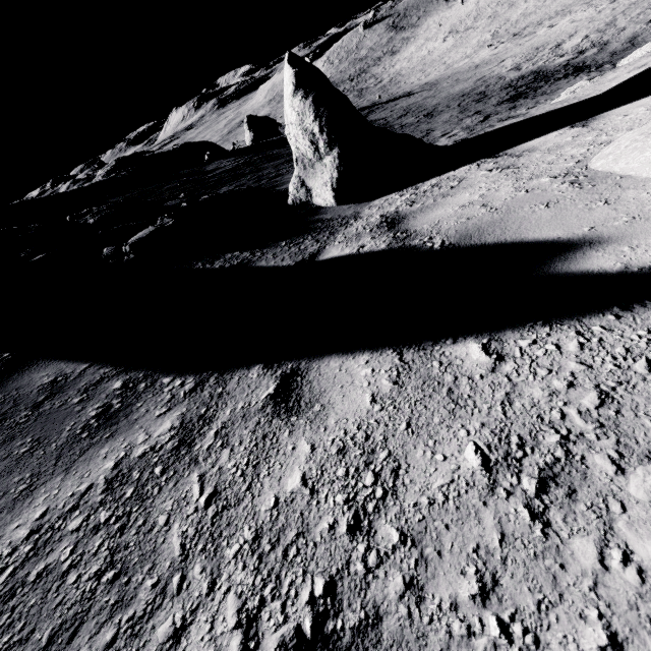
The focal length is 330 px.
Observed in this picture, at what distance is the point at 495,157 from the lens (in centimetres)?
468

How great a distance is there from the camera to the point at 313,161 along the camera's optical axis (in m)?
6.12

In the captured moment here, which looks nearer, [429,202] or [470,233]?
[470,233]

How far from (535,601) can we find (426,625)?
0.29m

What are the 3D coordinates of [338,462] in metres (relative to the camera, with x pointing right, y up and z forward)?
(0.05, -0.59, 1.40)

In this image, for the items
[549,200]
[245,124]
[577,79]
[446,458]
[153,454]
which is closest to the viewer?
[446,458]

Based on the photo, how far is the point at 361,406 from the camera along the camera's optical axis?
1.61 meters

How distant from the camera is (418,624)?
89cm

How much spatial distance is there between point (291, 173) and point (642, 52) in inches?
376

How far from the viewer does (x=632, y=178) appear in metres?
2.41

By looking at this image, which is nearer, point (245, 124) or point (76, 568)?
point (76, 568)

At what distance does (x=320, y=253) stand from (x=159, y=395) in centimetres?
246

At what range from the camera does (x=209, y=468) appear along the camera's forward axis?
1.66m

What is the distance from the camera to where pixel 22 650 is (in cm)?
117

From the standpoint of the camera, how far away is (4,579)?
143cm

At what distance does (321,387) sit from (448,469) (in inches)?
32.1

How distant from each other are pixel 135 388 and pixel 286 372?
131cm

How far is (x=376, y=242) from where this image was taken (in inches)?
137

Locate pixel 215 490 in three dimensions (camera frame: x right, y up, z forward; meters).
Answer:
(-0.52, -0.78, 1.53)

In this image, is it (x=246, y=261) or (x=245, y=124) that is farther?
(x=245, y=124)

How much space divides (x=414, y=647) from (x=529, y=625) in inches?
11.6

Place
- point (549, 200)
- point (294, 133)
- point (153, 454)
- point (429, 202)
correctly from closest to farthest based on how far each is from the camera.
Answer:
point (153, 454)
point (549, 200)
point (429, 202)
point (294, 133)

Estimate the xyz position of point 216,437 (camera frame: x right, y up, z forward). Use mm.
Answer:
(-614, -631, 1828)
